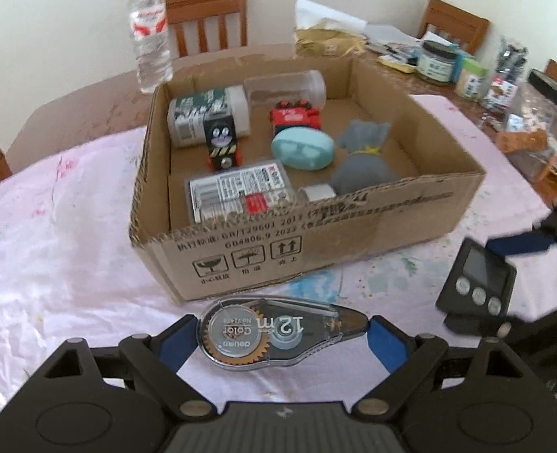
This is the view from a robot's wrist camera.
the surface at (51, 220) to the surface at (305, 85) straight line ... 13 in.
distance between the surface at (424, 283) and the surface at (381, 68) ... 19 in.
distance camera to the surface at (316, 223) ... 7 in.
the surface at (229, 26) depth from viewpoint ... 39 in.
